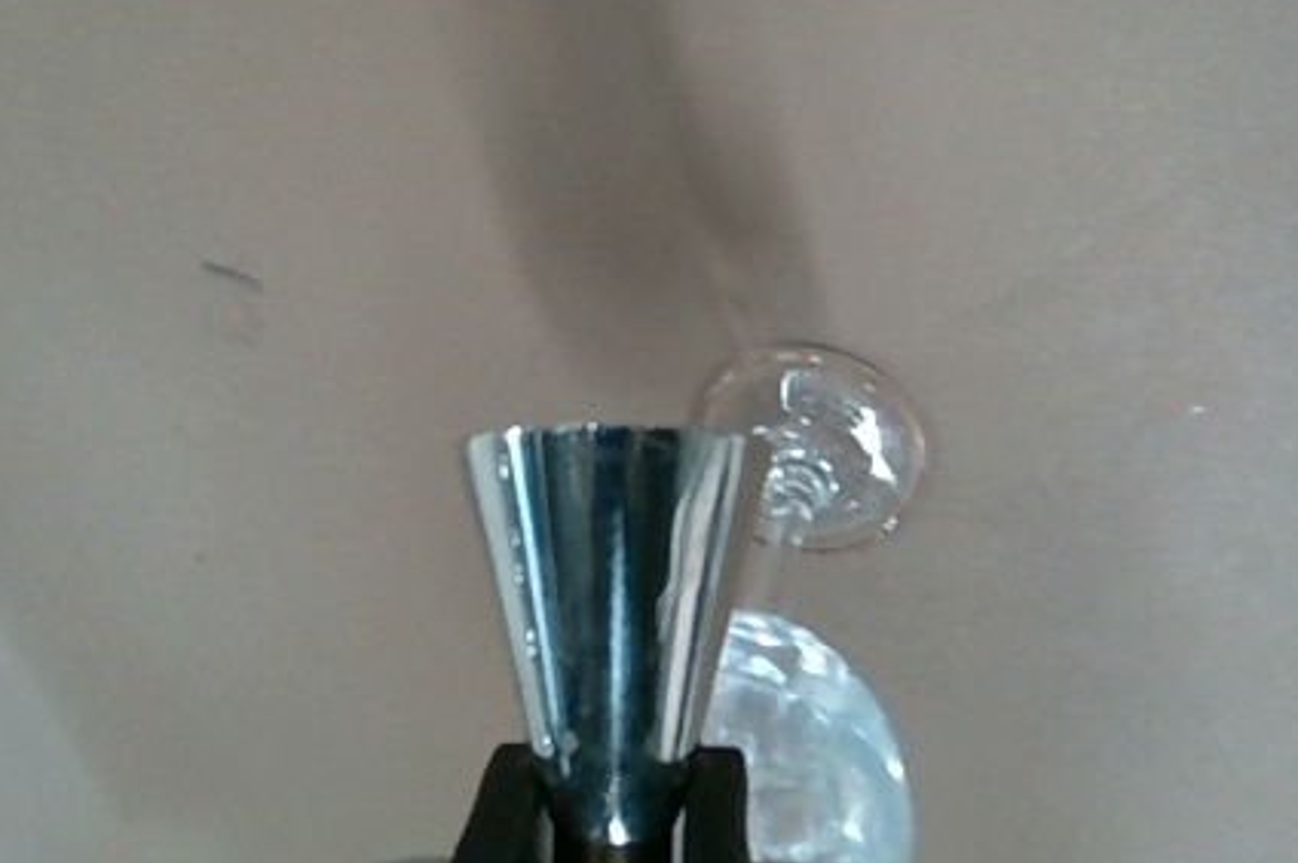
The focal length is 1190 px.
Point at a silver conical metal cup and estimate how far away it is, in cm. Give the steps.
Position in the image: (613, 524)
Endpoints: (616, 426), (616, 843)
Span in the image = 843 − 426 = 417 px
Real span ≈ 5.0 cm
Depth = focal length × real span / span in the image = 1190 × 5.0 / 417 = 14.3 cm
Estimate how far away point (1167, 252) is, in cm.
29.8
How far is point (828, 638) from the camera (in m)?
0.38
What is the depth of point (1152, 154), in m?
0.29
